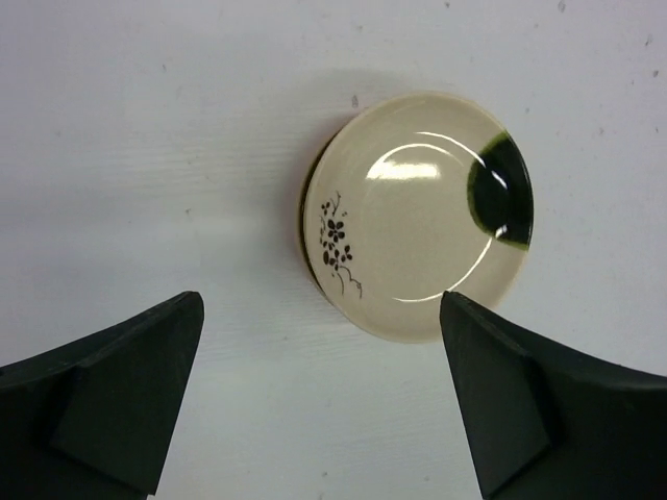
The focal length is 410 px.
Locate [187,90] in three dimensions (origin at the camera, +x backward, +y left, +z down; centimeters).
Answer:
(-26.0, 9.6, -10.6)

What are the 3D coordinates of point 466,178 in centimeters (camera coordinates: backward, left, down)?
(-25.8, -8.3, -4.9)

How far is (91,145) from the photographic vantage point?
0.253 meters

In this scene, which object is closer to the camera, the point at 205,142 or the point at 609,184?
the point at 205,142

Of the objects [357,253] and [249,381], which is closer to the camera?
[357,253]

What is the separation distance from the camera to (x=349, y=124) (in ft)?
0.736

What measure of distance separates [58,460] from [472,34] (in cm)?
33.6

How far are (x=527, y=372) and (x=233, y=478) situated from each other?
0.972 ft

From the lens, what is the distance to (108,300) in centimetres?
27.0

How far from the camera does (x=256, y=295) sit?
0.955ft

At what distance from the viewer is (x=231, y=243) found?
0.923 ft

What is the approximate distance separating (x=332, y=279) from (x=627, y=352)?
12.68 inches

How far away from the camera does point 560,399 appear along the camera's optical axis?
0.232 ft

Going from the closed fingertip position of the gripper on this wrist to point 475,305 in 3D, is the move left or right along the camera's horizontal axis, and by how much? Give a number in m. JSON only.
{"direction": "right", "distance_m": 0.048}

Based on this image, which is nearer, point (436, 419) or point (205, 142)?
point (205, 142)

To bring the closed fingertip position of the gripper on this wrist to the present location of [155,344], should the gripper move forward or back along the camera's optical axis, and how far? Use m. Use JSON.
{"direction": "back", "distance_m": 0.038}

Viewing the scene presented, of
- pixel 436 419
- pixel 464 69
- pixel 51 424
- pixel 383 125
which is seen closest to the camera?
pixel 51 424

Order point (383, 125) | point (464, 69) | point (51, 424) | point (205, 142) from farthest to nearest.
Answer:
1. point (464, 69)
2. point (205, 142)
3. point (383, 125)
4. point (51, 424)

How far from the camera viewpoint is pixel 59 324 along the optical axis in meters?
0.265

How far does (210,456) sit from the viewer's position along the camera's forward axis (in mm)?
304

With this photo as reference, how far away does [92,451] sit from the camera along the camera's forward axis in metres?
0.083

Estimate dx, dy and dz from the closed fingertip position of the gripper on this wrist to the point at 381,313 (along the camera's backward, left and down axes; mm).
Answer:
(-102, -34, 19)

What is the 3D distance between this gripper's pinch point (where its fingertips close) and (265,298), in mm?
151

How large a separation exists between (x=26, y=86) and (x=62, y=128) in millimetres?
29

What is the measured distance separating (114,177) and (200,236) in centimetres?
6.5

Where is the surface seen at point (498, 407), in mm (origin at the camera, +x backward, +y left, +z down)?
(-98, -39, 37)

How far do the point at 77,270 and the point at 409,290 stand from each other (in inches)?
8.45
